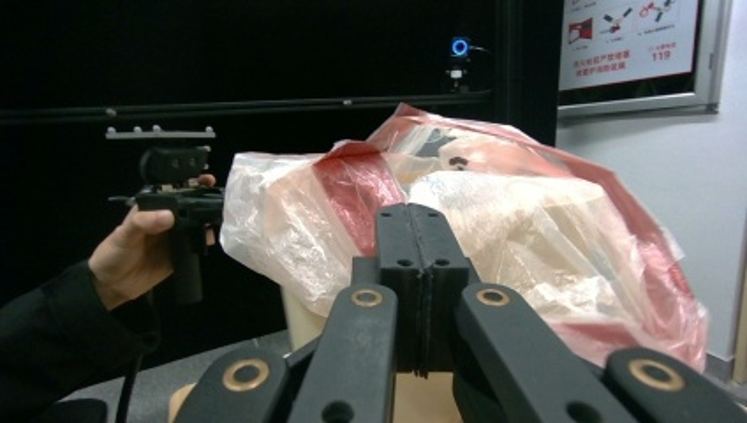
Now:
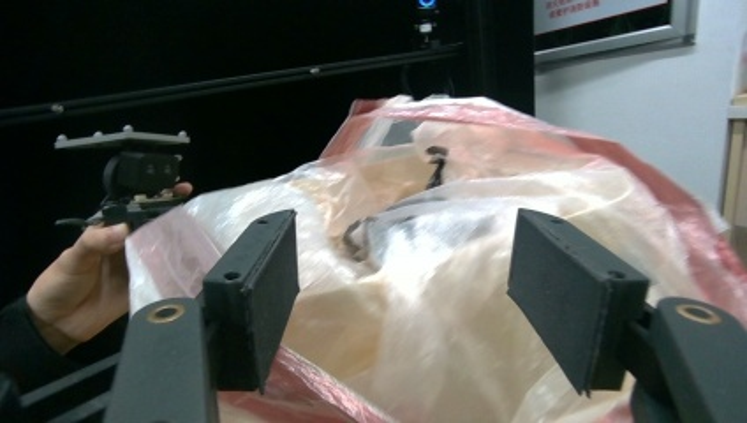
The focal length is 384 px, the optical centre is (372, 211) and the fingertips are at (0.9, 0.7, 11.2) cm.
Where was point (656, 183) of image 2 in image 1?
[633, 213]
